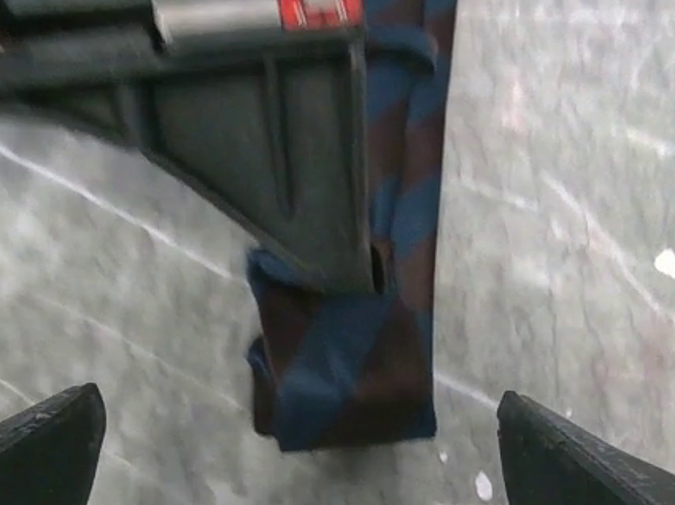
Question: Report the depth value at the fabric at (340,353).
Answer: 7.6 inches.

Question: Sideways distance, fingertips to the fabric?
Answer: 0.4 inches right.

